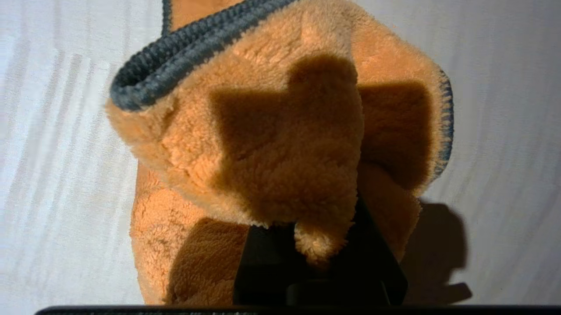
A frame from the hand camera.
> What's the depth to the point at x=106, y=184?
155 millimetres.
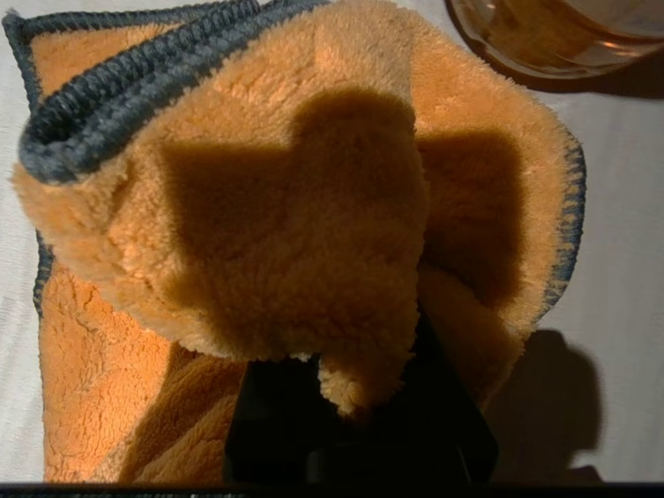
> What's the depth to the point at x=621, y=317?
140 millimetres.
